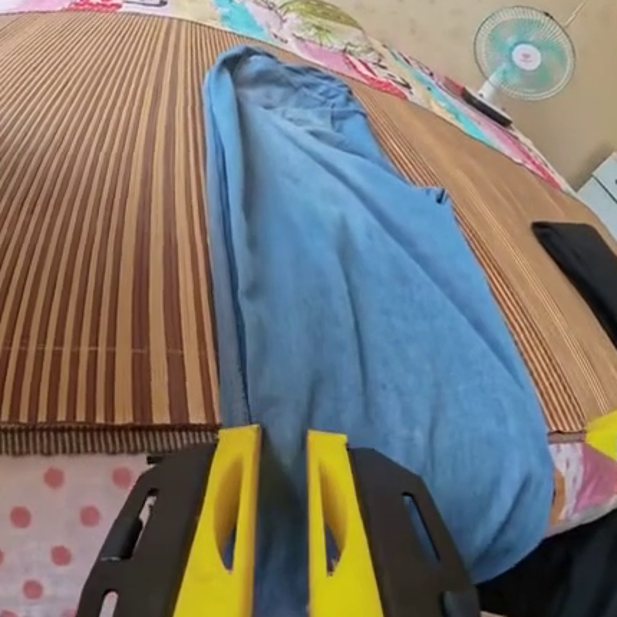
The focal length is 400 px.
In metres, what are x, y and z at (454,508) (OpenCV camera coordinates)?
(0.095, 0.120, 0.223)

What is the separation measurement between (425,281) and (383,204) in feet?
0.31

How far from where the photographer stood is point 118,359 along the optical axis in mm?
190

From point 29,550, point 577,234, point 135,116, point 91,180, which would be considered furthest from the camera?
point 577,234

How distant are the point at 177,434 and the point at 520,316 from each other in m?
0.42

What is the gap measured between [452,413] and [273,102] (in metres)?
0.41

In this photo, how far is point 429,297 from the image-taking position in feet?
1.05

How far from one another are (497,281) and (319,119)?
11.36 inches

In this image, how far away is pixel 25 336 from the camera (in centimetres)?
17.7

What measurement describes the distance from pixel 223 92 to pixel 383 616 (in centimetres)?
46.2

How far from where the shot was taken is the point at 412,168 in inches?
24.56

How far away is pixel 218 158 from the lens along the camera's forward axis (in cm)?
35.5

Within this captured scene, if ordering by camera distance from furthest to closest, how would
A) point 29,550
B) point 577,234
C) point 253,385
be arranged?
1. point 577,234
2. point 253,385
3. point 29,550

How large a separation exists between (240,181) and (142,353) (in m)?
0.17

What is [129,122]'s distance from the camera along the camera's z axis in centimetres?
36.7

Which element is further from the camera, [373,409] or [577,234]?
[577,234]

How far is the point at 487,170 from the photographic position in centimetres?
85.6

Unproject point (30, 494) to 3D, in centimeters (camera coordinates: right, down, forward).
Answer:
(-12.1, 7.1, 13.5)

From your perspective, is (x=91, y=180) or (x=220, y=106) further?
(x=220, y=106)

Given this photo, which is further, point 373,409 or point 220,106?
point 220,106

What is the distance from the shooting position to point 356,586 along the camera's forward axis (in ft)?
0.21

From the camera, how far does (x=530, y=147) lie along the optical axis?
4.775 feet

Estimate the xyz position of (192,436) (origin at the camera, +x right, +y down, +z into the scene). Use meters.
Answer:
(-0.055, 0.058, 0.178)
